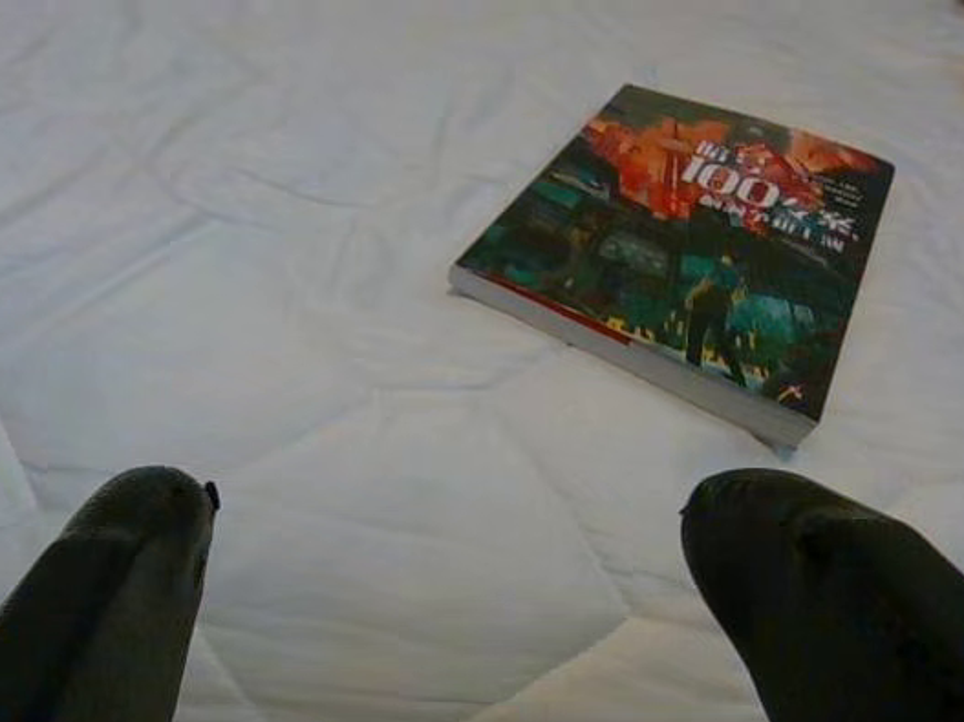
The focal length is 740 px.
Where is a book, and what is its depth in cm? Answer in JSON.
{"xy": [692, 238], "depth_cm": 31.1}
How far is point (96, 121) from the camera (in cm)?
33.3
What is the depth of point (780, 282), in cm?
29.6
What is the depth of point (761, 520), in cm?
8.5
